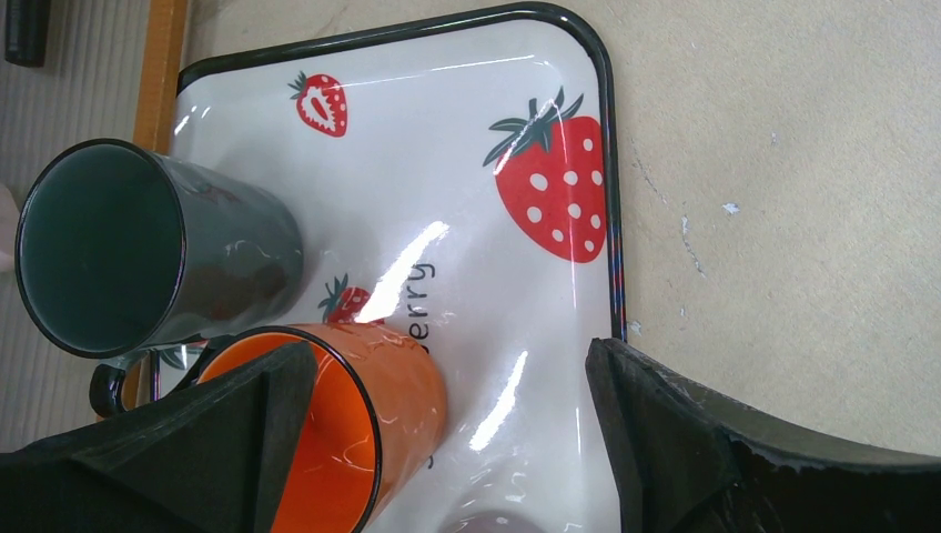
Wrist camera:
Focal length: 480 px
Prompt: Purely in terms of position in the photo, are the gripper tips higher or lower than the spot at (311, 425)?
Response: higher

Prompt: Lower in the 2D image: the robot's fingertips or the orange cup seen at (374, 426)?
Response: the orange cup seen at (374, 426)

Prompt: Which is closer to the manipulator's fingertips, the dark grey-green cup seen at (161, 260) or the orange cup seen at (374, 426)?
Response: the orange cup

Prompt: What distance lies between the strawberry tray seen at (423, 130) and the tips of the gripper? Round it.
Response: 15 cm

